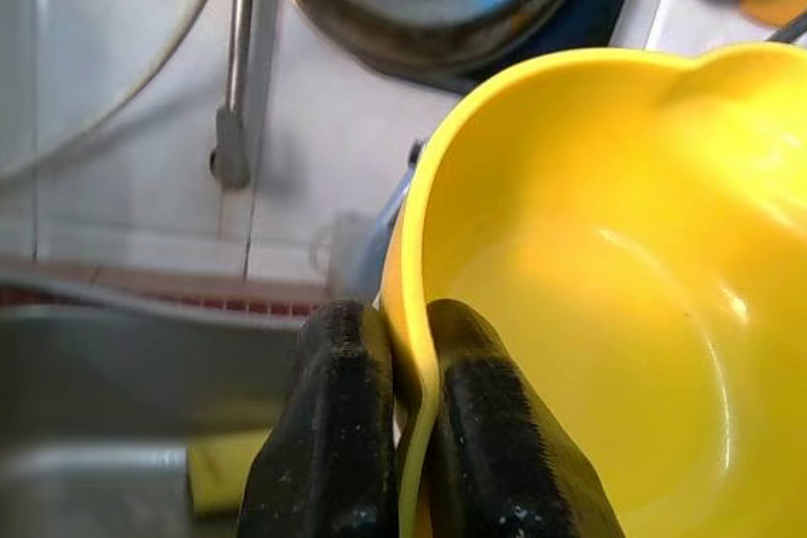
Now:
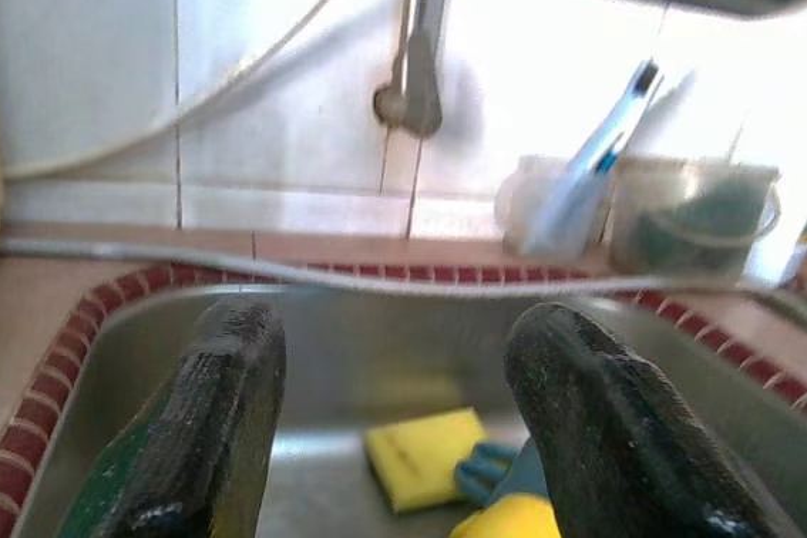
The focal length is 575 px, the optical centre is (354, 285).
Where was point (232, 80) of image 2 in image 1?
[80, 136]
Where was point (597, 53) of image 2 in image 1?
[407, 131]
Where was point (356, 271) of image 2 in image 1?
[178, 300]
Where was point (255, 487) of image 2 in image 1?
on the gripper
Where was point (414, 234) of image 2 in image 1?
[250, 274]
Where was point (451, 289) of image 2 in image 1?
[261, 320]
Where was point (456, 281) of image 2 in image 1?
[268, 313]
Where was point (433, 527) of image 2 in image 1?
[231, 530]
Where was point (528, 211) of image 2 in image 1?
[341, 259]
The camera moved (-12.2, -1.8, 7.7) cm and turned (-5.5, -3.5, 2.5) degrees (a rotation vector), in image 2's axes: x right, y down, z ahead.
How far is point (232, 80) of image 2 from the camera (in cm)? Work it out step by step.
In image 1: (80, 136)
Lens distortion: small
Corrected for the turn = (80, 136) rotated by (5.5, 3.5, -2.5) degrees = (107, 92)
Disparity in x = 107 − 232 = -125 px
Pixels from centre = 107 − 354 = -247 px
Depth = (focal length × move right − pixels from centre × move ahead) / disparity = (575 × (-12.2) − (-247) × 7.7) / (-125) = (-7015 − (-1901.9)) / (-125) = -5113.1 / (-125) = 40.9 cm
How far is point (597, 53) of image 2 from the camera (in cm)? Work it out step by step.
In image 1: (407, 131)
Lens distortion: small
Corrected for the turn = (407, 131) rotated by (5.5, 3.5, -2.5) degrees = (437, 66)
Disparity in x = 437 − 597 = -160 px
Pixels from centre = 437 − 354 = 83 px
Depth = (focal length × move right − pixels from centre × move ahead) / disparity = (575 × (-12.2) − 83 × 7.7) / (-160) = (-7015 − 639.1) / (-160) = -7654.1 / (-160) = 47.8 cm
